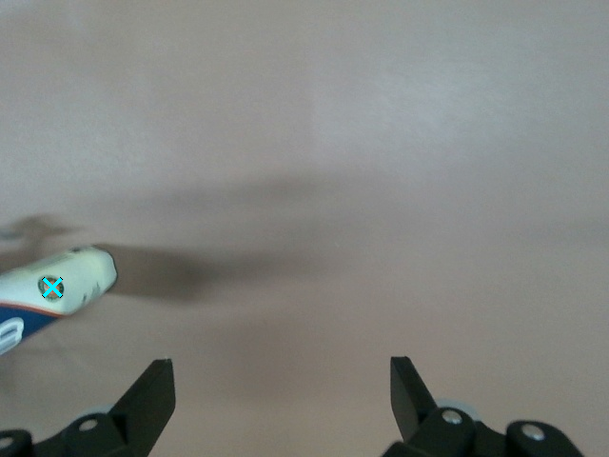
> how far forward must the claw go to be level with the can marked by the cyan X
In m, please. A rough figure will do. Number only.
0.24
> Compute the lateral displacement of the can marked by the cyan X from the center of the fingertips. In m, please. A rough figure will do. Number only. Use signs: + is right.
-0.27
